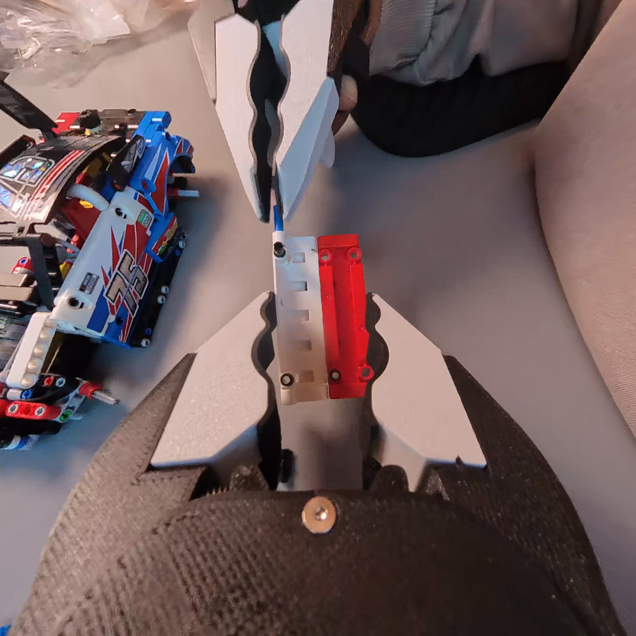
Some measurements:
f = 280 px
Input: 0.1 m — is the surface at (77,217) closer than that to the camera?
Output: no
Input: Which object, the surface at (401,202) or the surface at (563,355), has more distance to the camera?
Output: the surface at (401,202)
Input: Does the surface at (599,64) or the surface at (541,32) sit farther from the camera?
Output: the surface at (541,32)
Input: Distance from camera: which is greater, the surface at (557,425) or the surface at (21,49)?
Output: the surface at (21,49)
